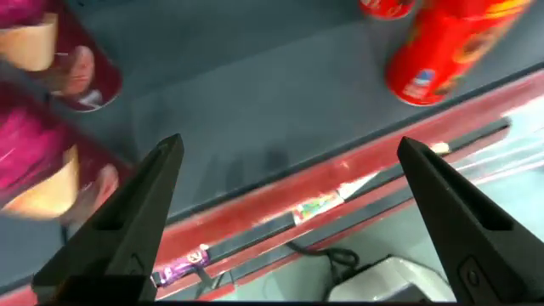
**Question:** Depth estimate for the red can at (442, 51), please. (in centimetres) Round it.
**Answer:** 22 centimetres

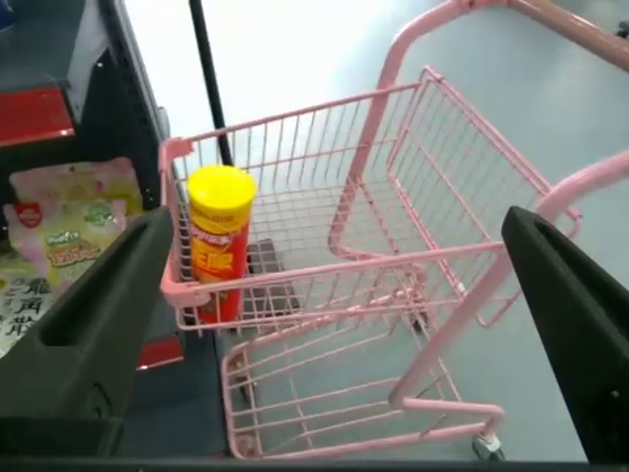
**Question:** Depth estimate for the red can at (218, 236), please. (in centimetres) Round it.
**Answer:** 44 centimetres

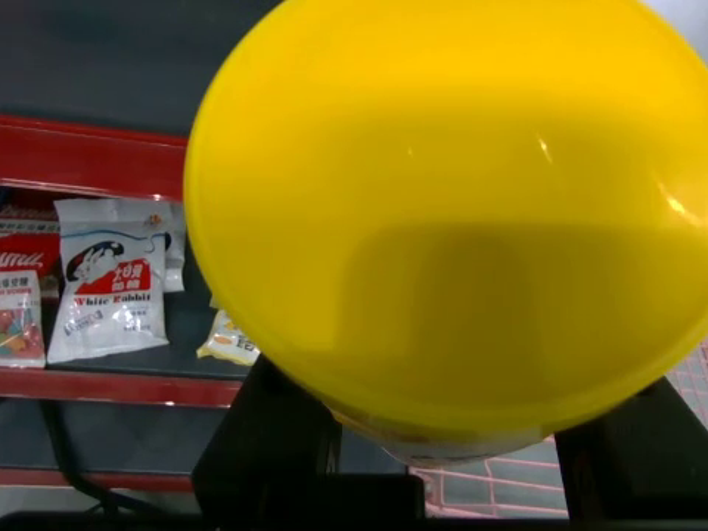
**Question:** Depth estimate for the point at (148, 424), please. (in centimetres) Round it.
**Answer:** 100 centimetres

